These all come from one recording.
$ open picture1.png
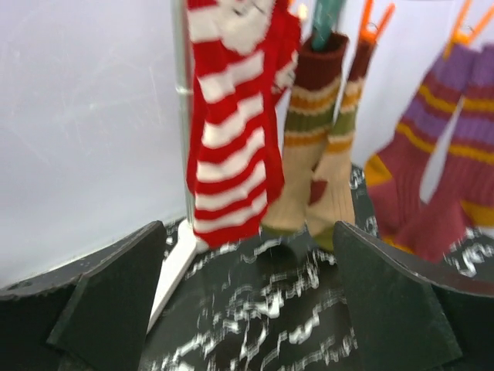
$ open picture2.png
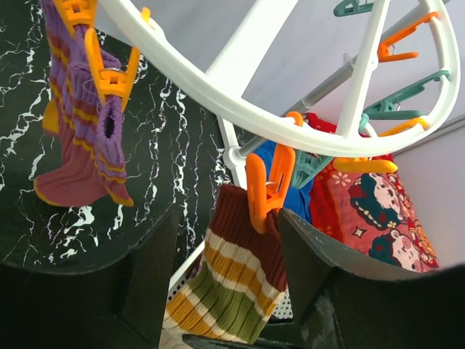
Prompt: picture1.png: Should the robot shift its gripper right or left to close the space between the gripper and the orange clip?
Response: right

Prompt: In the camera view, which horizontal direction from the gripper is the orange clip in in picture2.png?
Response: left

